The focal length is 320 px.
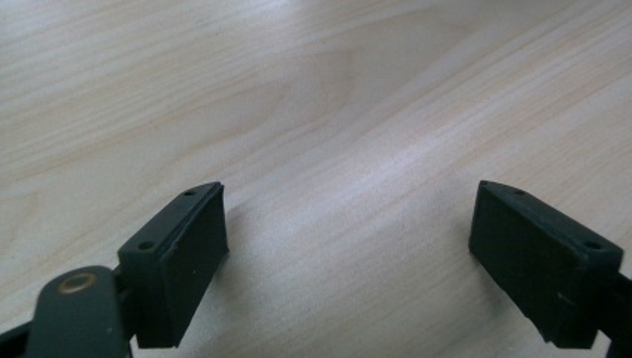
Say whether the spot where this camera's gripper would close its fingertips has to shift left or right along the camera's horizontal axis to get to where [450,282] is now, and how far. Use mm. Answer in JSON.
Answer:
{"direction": "right", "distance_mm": 33}

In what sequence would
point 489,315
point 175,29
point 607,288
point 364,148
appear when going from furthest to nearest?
point 175,29 → point 364,148 → point 489,315 → point 607,288

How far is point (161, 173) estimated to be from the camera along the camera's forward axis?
0.114 metres

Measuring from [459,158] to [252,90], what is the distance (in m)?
0.083

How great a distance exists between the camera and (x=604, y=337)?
0.275 ft

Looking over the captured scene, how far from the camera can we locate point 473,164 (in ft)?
0.383

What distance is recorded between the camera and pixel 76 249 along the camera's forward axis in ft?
0.341

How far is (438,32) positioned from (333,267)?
10.9 centimetres

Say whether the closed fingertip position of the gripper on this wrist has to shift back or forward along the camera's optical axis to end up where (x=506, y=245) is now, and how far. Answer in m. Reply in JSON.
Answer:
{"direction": "back", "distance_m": 0.035}

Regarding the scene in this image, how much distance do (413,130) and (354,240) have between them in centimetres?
4.8

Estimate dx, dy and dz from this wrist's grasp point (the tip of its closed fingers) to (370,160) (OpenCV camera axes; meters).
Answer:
(0.010, -0.014, 0.004)

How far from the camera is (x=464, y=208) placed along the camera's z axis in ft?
0.366

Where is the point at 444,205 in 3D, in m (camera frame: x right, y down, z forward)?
(0.045, 0.009, 0.112)

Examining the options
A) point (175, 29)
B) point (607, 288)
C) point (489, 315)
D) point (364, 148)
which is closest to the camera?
point (607, 288)

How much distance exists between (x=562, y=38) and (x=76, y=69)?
0.204 meters

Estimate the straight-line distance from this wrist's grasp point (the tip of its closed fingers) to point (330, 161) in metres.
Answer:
0.015

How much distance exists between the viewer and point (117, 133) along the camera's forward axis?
4.72 inches

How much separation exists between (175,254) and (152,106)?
0.082 meters

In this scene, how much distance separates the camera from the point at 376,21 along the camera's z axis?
14.1 cm

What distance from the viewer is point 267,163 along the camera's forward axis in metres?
0.117

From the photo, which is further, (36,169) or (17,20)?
(17,20)

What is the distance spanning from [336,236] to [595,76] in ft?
0.407

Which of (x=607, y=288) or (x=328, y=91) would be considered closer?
(x=607, y=288)

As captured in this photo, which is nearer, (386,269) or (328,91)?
(386,269)

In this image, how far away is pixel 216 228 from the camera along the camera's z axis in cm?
8.6

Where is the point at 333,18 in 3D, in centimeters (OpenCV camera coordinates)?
(0.7, -7.1, 14.2)

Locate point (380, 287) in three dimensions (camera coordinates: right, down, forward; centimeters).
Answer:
(2.0, 3.4, 10.2)
